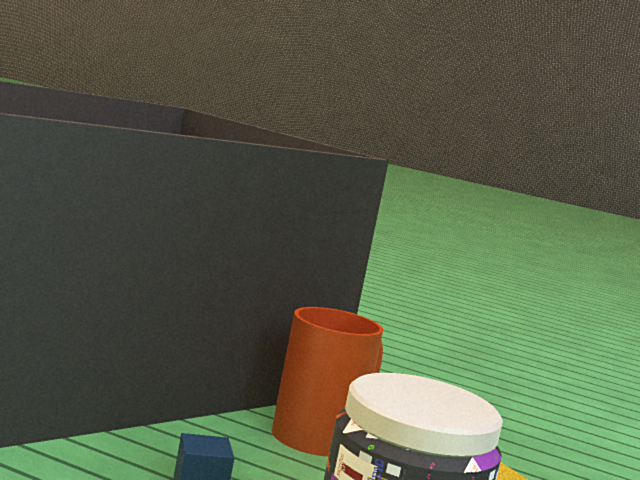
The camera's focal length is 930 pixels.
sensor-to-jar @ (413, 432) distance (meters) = 0.45
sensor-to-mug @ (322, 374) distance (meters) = 0.70
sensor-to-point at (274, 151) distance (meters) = 0.72
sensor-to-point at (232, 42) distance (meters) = 4.16
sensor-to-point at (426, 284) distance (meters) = 1.46
